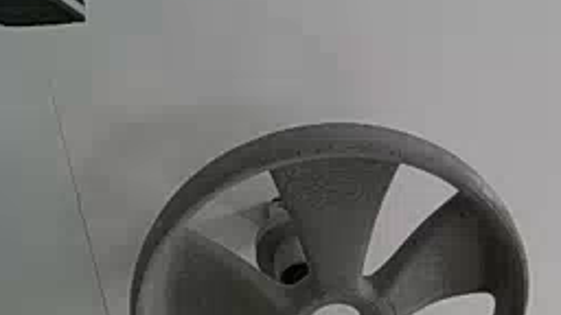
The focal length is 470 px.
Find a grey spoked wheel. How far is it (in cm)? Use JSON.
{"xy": [331, 162], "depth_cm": 30.0}
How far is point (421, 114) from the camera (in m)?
0.457
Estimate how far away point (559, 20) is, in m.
0.438
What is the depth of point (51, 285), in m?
0.477
